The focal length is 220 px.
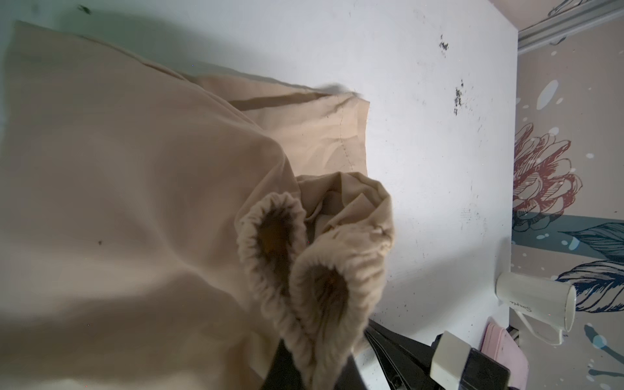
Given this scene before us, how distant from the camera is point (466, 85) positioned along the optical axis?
0.42m

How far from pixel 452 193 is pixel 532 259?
0.39 meters

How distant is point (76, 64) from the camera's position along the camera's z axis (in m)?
0.14

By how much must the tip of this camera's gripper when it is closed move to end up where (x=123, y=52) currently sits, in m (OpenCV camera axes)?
(-0.134, -0.143, 0.063)

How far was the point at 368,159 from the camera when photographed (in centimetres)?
28.9

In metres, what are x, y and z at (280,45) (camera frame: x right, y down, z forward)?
(-0.030, -0.137, 0.222)

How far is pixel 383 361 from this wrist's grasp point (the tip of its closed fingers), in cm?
24.0

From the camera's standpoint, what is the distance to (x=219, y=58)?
0.633ft

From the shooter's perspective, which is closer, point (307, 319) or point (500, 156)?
point (307, 319)

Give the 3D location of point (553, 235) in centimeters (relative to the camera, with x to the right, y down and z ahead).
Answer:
(59.3, 10.4, 53.5)

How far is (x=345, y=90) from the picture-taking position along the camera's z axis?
26.7 centimetres

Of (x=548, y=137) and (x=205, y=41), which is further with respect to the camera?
(x=548, y=137)

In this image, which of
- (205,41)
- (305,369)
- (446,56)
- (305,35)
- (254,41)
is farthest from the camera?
(446,56)

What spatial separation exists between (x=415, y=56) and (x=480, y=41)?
0.23m

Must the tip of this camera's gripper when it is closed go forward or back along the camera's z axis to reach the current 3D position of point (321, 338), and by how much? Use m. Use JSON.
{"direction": "back", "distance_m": 0.023}

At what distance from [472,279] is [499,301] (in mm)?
160

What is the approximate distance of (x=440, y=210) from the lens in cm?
38.4

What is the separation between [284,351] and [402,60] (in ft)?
1.21

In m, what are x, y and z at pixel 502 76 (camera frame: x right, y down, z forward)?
(0.442, -0.243, 0.505)

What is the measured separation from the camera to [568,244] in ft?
1.69

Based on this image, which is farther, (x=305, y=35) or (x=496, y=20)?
(x=496, y=20)

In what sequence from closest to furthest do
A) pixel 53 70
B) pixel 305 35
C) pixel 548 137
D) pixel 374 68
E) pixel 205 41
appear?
pixel 53 70 → pixel 205 41 → pixel 305 35 → pixel 374 68 → pixel 548 137

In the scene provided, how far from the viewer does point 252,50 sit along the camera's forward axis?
0.681ft

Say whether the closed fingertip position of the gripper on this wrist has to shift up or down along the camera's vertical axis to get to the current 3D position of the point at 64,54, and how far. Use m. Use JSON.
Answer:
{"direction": "up", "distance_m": 0.131}

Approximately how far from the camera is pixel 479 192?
1.510 ft

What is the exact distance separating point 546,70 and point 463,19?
33.9 centimetres

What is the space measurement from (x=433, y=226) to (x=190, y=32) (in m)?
0.40
